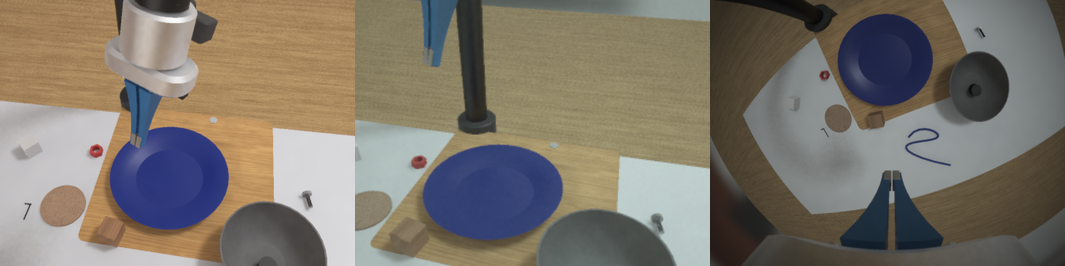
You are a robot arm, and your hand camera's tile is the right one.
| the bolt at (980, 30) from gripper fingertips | 42.6 cm |
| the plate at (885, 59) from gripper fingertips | 32.0 cm |
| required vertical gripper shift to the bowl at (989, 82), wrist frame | 14.8 cm up |
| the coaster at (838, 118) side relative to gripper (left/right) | left |
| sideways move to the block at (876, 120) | 4.1 cm to the left |
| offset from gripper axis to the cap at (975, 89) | 22.2 cm to the right, 12.1 cm up |
